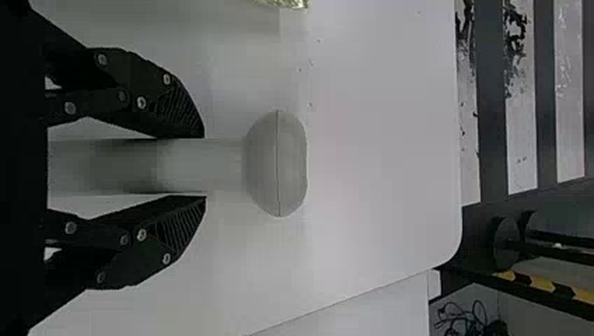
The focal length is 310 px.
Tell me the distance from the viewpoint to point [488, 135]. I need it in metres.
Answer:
about 1.81 m
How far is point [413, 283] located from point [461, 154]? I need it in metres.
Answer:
about 1.48 m
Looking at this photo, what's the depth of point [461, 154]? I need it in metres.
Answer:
about 1.66 m
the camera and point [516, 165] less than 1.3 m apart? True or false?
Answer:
false
